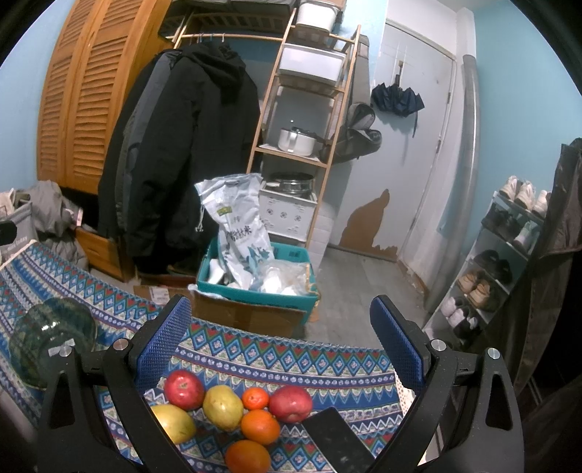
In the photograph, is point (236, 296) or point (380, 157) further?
point (380, 157)

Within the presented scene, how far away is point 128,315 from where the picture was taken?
0.367m

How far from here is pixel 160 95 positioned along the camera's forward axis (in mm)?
516

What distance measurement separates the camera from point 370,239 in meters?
1.797

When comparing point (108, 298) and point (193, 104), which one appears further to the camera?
point (193, 104)

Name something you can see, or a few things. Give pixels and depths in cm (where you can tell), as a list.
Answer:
- teal bin (255,296): 59.9 cm
- black phone (337,441)
- wooden shelf (293,156): 79.9 cm
- shoe rack (511,255)

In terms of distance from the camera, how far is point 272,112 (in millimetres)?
980

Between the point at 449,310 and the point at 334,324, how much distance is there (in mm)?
627

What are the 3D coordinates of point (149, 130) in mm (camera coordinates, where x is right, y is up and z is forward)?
(-418, 317, 521)

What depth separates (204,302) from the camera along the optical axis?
1.972 feet

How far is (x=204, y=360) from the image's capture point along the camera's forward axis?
0.359m

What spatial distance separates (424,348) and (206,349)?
16.43 inches

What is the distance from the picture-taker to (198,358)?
0.357m

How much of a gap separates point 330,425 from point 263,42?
1427 mm

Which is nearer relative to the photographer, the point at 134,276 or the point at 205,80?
the point at 205,80

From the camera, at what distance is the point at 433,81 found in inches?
47.39

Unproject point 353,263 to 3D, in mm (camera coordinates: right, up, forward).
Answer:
(480, -208, 1691)

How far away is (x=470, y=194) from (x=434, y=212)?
44.8 centimetres
